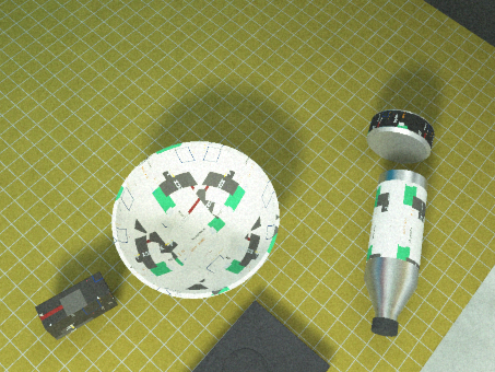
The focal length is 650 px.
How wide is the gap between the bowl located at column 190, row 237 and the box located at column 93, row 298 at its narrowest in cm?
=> 3.5 cm
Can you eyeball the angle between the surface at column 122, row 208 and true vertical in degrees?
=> 18 deg
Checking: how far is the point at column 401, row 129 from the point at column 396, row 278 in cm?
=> 18.5 cm
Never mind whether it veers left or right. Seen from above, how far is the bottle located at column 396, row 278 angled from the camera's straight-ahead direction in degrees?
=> 11 deg
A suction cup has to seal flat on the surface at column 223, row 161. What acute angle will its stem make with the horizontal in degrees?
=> 23 deg
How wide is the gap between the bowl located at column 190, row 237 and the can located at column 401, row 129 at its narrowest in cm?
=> 16.3 cm
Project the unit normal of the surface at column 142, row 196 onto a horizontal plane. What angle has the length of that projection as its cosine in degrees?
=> 29 deg
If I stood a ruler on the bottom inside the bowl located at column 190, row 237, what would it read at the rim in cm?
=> 8.6 cm
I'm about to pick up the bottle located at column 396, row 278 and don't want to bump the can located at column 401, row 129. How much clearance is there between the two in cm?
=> 3.7 cm
